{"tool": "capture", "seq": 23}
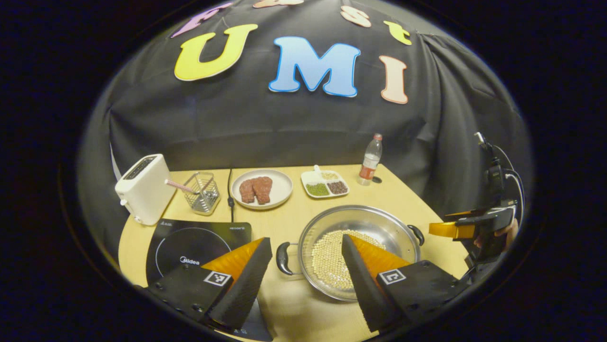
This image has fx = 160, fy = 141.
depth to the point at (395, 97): 58.0 cm
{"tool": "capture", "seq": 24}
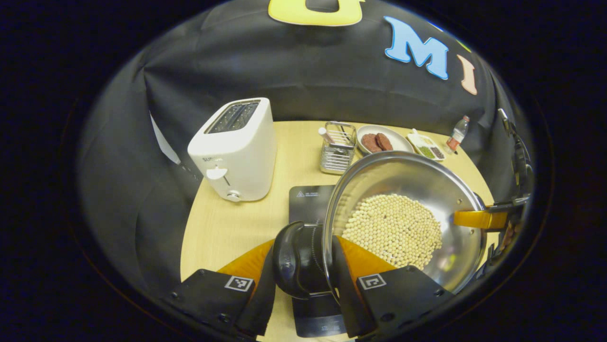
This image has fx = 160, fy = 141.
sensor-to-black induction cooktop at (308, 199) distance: 27.9 cm
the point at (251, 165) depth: 24.5 cm
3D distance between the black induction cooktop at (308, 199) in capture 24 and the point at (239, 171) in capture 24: 13.7 cm
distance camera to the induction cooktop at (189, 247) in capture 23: 22.5 cm
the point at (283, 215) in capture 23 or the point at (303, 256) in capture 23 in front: the point at (303, 256) in capture 23
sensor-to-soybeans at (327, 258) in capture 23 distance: 26.9 cm
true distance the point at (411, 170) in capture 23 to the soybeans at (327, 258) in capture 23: 97.1 cm
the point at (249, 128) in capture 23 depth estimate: 55.0 cm
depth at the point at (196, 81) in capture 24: 34.4 cm
